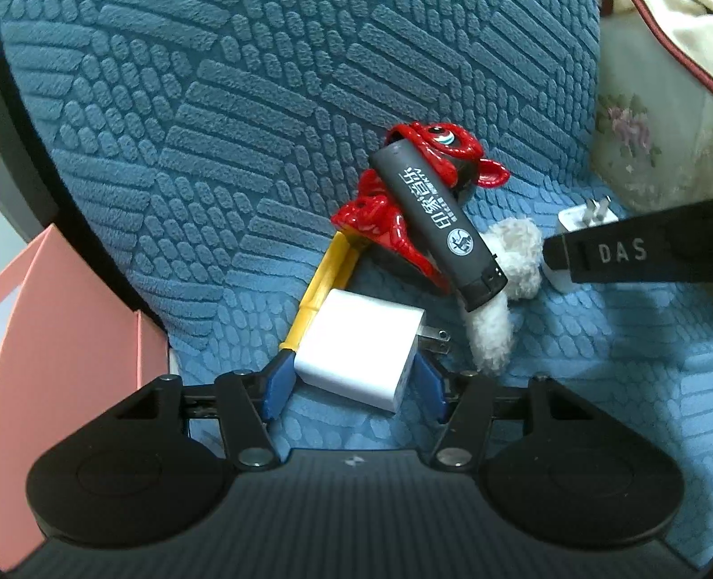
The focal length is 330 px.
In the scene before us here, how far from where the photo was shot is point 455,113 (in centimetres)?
18.2

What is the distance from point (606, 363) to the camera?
14.9 cm

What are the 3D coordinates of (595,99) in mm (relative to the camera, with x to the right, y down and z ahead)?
(190, -149, 184)

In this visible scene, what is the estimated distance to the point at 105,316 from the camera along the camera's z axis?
6.13 inches

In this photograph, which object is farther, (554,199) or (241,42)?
(554,199)

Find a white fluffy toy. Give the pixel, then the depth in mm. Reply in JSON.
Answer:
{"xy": [523, 259], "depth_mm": 163}

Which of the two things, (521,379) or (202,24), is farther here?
(521,379)

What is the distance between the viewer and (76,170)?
12.0 cm

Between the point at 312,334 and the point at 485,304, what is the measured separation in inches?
3.21

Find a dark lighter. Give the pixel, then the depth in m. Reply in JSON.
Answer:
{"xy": [440, 226], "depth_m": 0.143}

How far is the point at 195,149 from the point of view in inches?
5.84

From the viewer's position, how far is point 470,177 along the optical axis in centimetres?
16.4

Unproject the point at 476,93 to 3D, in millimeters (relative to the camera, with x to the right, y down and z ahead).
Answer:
(75, -121, 175)

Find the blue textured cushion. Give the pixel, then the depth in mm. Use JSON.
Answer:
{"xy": [213, 168], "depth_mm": 159}

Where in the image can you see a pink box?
[52,356]

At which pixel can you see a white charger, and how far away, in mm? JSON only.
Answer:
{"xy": [361, 350], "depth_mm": 151}

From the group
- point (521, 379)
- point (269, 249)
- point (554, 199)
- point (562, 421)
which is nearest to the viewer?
point (562, 421)

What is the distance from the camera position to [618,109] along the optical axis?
0.593 feet

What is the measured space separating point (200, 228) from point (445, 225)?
132mm

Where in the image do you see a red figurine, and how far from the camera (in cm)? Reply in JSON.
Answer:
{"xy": [378, 217], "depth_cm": 14.9}

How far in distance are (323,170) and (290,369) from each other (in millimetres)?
111

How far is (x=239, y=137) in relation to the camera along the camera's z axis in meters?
0.154

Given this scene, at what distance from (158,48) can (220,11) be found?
0.034 m
